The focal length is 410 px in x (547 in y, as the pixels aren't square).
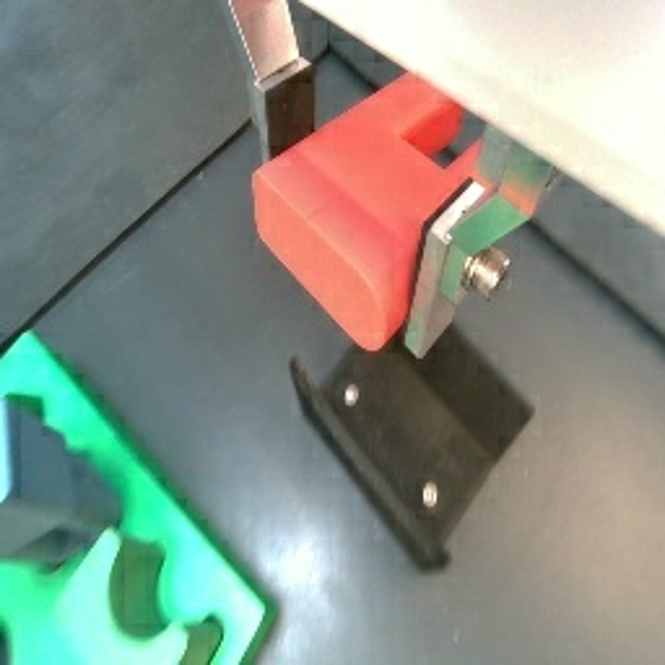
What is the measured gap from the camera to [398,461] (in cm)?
28.9

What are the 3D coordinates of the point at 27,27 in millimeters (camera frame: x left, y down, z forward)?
(232, -180, 315)

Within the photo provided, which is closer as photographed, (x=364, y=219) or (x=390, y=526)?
(x=364, y=219)

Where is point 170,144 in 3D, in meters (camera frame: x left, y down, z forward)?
(0.143, -0.133, 0.375)

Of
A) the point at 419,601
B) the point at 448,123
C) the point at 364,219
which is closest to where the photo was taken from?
the point at 364,219

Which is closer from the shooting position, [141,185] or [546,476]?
[546,476]

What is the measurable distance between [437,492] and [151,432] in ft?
0.710

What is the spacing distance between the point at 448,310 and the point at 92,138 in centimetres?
34.4

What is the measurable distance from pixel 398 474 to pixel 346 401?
54 mm

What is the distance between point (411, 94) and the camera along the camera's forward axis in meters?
0.183

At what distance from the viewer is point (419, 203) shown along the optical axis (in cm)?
14.2

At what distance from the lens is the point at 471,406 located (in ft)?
0.944

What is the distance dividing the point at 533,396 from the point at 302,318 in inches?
7.29

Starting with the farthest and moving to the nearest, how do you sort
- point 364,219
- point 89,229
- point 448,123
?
point 89,229, point 448,123, point 364,219

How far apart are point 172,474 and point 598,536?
0.302 m

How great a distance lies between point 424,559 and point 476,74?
0.691 feet

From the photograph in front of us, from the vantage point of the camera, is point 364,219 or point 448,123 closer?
point 364,219

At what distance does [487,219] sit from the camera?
10.5 centimetres

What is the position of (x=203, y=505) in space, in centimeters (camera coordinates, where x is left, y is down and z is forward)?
(8.8, 9.3, 29.5)

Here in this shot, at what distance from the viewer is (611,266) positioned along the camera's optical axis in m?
0.318

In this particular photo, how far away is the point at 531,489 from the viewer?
11.20 inches

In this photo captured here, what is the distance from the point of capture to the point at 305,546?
11.10 inches

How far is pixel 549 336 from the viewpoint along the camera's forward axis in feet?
1.052
